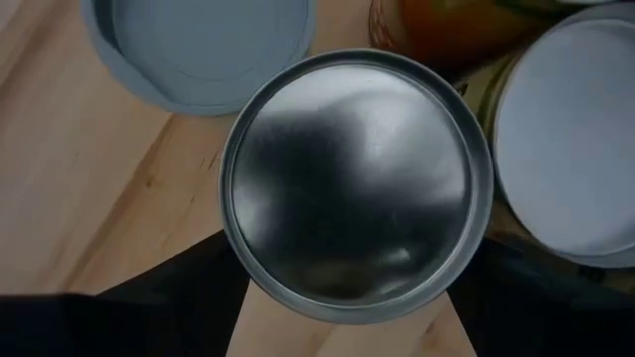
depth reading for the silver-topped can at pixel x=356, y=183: 0.083 m
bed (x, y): can't see any bed
